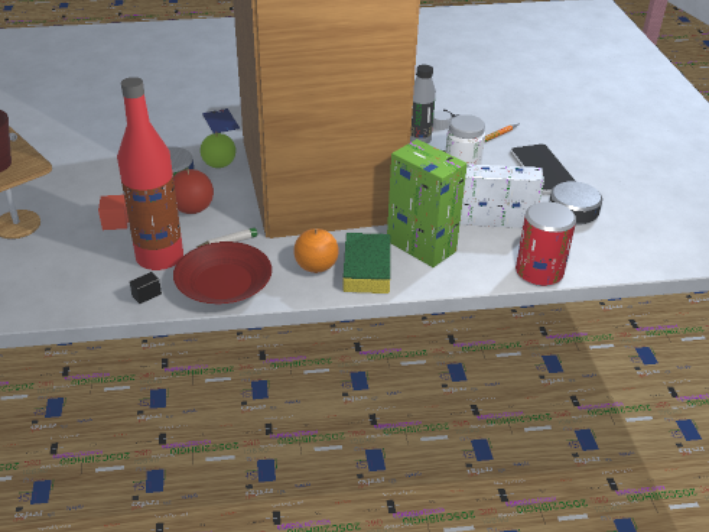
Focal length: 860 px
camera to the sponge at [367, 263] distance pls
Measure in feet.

around 4.3 feet

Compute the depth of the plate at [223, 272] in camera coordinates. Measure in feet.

around 4.4 feet

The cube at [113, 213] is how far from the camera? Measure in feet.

around 4.6 feet

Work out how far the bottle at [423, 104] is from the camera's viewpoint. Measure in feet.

around 5.2 feet

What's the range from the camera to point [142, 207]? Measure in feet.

around 4.2 feet

